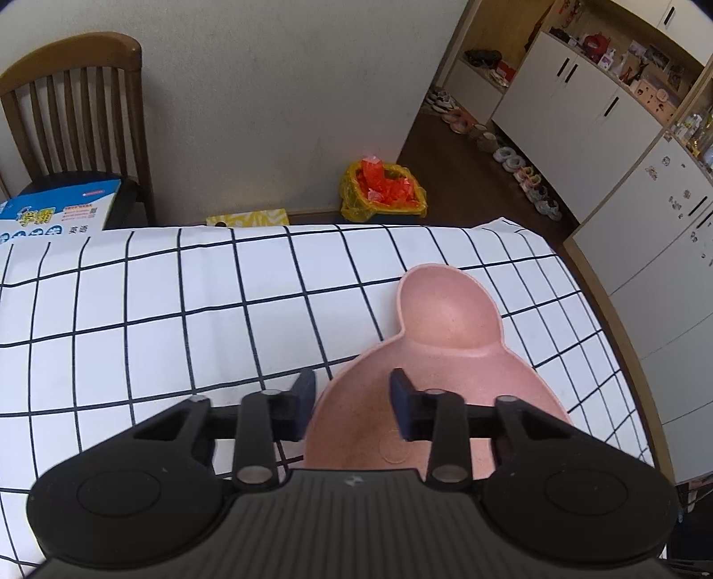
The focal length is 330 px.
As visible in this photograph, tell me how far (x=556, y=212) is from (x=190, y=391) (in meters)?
2.142

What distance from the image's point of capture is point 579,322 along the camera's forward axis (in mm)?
271

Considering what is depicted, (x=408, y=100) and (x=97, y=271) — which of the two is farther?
(x=408, y=100)

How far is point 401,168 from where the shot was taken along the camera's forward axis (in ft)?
3.540

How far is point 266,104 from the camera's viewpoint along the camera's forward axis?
2.414 ft

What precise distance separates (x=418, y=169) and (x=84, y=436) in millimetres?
1757

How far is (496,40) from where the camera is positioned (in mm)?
1919

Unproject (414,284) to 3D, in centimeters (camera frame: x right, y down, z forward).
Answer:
(3.8, -0.8, 20.4)

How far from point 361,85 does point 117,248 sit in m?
0.818

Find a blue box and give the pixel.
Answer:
(54, 214)

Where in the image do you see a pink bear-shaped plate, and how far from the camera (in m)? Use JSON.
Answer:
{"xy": [428, 370], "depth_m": 0.189}

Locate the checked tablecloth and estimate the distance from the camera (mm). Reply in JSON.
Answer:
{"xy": [178, 312], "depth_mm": 180}

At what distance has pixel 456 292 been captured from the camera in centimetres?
21.2

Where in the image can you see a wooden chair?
[76,116]

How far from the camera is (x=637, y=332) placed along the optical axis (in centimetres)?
127.9

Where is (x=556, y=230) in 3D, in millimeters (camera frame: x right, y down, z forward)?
(1264, -415, 1756)

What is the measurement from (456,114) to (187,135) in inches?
79.71

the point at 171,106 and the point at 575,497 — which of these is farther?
the point at 171,106

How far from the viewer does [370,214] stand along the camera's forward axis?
0.980 m

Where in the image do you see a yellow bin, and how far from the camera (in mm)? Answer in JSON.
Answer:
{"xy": [383, 192], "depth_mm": 1011}

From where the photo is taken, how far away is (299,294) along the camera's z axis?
20.8 centimetres

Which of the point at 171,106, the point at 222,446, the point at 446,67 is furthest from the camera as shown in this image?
the point at 446,67
